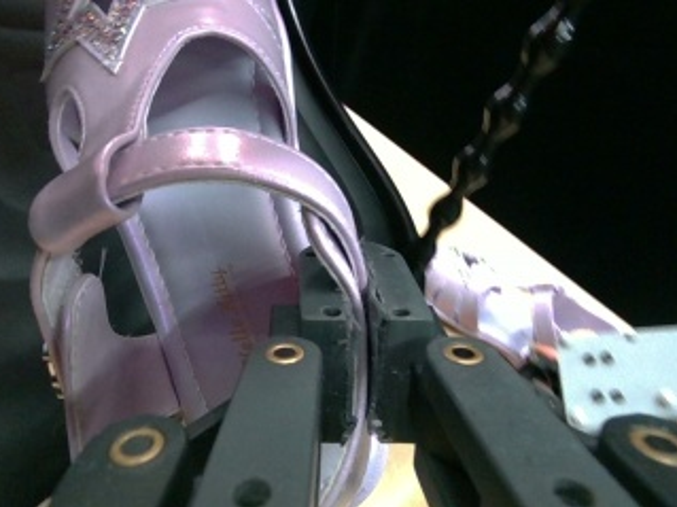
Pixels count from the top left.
Q1. From the camera's viewpoint, is pixel (183, 245) closer in than pixel (665, 228)?
a) Yes
b) No
A1. a)

Q2. Pixel (559, 141) to pixel (336, 105), how far?
a) 1.36 m
b) 0.96 m
A2. b)

Q3. How far away from the viewer does pixel (372, 219) sit?
a) 0.03 m
b) 0.26 m
c) 0.06 m
d) 0.13 m
A3. b)

